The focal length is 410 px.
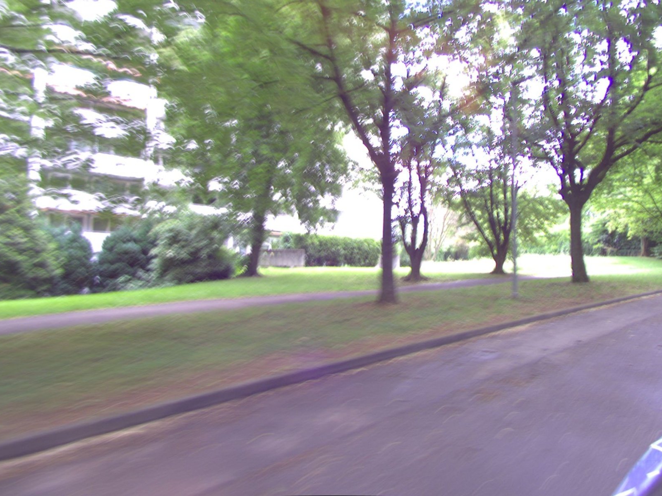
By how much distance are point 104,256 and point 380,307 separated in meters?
16.6

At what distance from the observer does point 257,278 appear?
2102cm

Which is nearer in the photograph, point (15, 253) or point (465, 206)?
point (15, 253)

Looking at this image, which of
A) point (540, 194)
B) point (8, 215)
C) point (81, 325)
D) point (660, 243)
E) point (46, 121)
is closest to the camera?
point (46, 121)

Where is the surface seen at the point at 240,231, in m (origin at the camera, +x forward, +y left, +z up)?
(20.48, 4.51, 0.81)

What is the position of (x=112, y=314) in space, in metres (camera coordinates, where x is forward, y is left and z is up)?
(10.08, 5.31, -1.56)

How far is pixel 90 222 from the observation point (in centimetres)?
2900

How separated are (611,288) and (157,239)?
2061 cm

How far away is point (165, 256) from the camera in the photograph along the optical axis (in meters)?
20.0

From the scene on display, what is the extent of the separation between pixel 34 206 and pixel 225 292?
6.11 m

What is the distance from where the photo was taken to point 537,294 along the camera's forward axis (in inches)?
480

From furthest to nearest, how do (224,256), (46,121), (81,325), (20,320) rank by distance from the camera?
1. (224,256)
2. (20,320)
3. (81,325)
4. (46,121)

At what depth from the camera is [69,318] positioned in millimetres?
9547

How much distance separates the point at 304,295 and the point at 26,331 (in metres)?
7.83

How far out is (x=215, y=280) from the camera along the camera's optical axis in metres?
20.7

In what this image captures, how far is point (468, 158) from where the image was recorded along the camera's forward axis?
27.5 m

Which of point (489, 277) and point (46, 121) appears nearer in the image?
point (46, 121)

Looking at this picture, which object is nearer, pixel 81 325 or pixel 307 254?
pixel 81 325

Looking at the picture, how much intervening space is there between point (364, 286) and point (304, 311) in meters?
8.95

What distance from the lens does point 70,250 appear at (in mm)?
19206

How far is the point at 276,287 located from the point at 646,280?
13.8 metres

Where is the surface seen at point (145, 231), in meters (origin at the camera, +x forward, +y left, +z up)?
(21.90, 9.86, 0.86)

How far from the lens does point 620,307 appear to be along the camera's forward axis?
967 cm
